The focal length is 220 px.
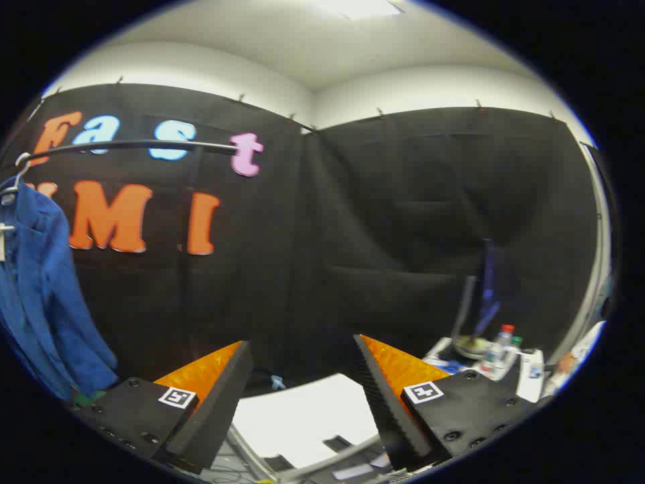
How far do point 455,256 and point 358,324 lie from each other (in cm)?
61.5

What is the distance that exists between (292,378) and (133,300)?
1.137m

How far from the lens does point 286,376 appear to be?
1.222 m

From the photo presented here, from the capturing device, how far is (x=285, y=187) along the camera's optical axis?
1.211m

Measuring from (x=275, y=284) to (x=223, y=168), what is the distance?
2.516ft

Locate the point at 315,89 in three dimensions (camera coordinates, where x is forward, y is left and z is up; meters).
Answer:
(2.082, 0.010, 2.179)

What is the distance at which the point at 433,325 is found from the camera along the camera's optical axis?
87.4cm

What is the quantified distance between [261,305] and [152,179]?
93.8 centimetres

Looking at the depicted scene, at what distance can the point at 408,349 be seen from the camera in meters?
0.905

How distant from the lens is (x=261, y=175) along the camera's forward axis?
110.6 centimetres

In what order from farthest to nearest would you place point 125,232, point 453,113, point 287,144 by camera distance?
point 287,144, point 453,113, point 125,232

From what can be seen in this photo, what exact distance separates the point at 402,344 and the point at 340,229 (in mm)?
749

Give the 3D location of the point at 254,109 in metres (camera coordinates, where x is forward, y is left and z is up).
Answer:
(1.078, 0.397, 0.959)

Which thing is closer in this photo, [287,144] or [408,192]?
[408,192]

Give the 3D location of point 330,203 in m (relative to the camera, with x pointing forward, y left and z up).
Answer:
(1.157, -0.048, 0.237)

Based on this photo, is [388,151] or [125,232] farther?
[388,151]

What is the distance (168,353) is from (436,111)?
2073 mm

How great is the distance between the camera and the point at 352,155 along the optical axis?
1.155 metres

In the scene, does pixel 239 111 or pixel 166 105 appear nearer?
pixel 166 105

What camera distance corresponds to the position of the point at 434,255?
0.919 meters

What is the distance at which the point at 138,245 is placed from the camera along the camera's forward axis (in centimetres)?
68.7

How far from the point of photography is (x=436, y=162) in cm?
91.4

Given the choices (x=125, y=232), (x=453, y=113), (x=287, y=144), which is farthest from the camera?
(x=287, y=144)
